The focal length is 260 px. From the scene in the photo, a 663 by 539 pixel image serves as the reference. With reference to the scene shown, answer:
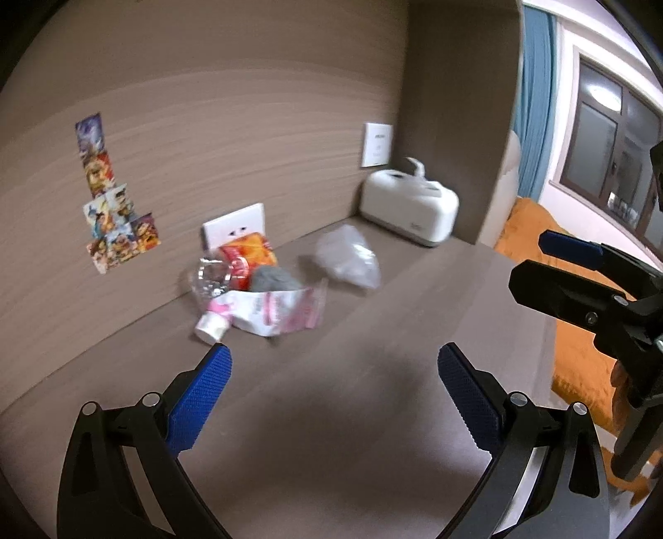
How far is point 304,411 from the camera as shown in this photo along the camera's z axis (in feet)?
0.657

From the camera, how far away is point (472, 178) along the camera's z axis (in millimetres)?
401

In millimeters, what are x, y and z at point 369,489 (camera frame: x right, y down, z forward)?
(29, 165, 147)

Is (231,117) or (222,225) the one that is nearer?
(231,117)

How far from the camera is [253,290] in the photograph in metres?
0.267

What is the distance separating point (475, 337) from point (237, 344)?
0.280 m

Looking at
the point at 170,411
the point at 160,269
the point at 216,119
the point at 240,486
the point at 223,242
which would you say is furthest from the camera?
the point at 223,242

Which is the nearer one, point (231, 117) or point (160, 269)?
point (231, 117)

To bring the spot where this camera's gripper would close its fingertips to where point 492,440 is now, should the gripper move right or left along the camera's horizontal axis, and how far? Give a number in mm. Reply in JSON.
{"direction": "right", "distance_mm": 51}

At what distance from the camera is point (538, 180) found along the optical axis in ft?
5.108

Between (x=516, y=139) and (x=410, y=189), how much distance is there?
1655 mm

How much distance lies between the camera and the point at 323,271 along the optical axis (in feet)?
1.168

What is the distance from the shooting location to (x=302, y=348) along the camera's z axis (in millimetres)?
254

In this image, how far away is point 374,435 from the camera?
7.30 inches

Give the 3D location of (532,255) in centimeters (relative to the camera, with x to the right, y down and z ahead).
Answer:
(100.5, -11.0, 98.4)

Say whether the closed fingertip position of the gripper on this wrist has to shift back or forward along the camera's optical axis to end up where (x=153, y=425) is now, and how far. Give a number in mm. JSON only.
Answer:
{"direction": "back", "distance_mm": 79}

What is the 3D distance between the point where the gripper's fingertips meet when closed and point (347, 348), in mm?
135

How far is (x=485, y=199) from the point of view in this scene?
15.80 inches

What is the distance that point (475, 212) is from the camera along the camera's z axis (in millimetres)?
426

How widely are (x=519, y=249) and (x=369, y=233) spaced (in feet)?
3.353

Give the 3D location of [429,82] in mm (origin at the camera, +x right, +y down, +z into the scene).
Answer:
(189, -375, 357)

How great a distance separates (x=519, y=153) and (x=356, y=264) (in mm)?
2098

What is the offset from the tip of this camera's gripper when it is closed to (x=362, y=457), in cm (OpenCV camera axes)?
(2.5, 11.2, 3.9)

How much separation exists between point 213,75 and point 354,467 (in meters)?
0.388

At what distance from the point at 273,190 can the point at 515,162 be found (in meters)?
1.694

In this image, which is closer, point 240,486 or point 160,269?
point 240,486

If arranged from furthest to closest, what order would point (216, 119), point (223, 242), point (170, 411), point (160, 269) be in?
point (223, 242), point (160, 269), point (216, 119), point (170, 411)
